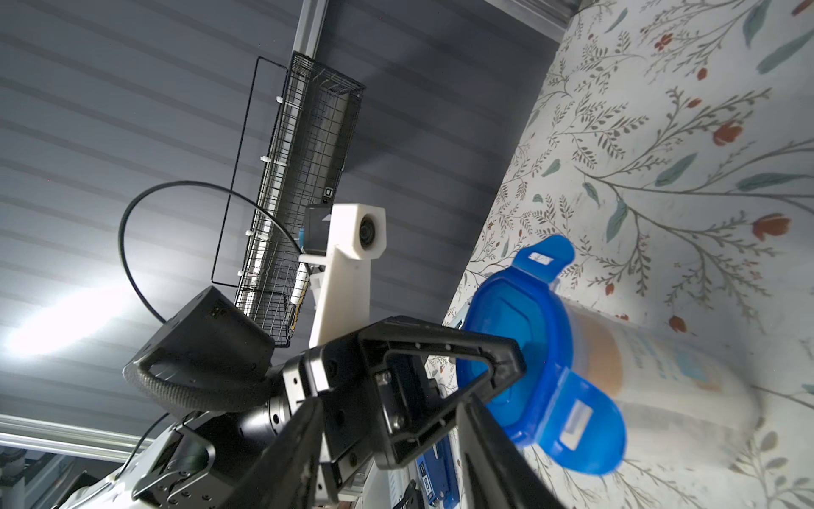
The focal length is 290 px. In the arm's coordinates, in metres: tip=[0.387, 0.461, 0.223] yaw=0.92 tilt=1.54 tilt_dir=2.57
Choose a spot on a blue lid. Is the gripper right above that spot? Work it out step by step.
Blue lid: pixel (552, 405)
Where the gripper would land: (592, 464)
Offset right in the image ≈ 0.006 m (measured in the arm's xy plane; from this camera angle, the point appears left of the landing spot)
Offset up in the image ≈ 0.016 m
Image right, in the arm's axes = (cos(yaw), sin(yaw)) = (cos(0.92), sin(0.92)) = (0.606, 0.796)
Image up, in the arm's axes = (-sin(yaw), cos(yaw)) = (-0.796, 0.606)
Move = offset right · image right + offset up · image up = 0.006 · (0.606, 0.796) + 0.016 · (-0.796, 0.606) = (-0.009, 0.014) m
Goal = tip + move = (0.387, 0.461) + (-0.009, 0.014) = (0.378, 0.475) m
Distance to move = √((-0.009)² + 0.014²) = 0.017 m
Lined up (within 0.02 m)? 0.017 < 0.02, so yes
